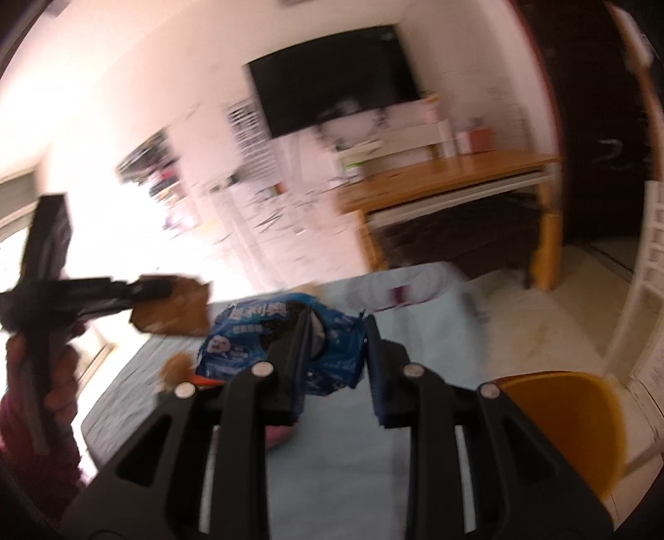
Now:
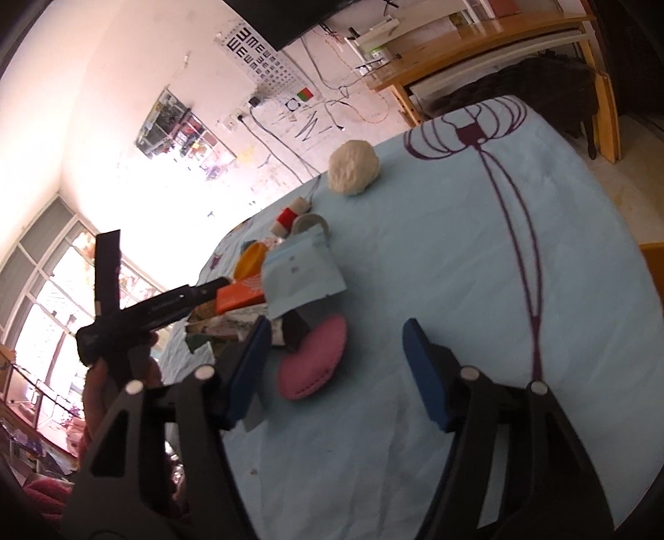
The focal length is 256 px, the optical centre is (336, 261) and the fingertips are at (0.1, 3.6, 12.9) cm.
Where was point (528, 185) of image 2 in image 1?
[428, 343]
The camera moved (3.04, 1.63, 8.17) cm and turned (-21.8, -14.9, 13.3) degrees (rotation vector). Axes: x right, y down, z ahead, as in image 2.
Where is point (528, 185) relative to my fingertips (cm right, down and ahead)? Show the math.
Match in image 1: (428, 343)
Lens distortion: too large to triangulate
Depth ≈ 12.3 cm
Right of the camera ≈ 12.2 cm
Down from the camera ≈ -4.8 cm
From the fingertips = (right, down, depth) - fingertips = (12.2, -4.8, 12.3) - (0.1, 3.6, 12.9) = (12.1, -8.4, -0.6) cm
Between the fingers? no
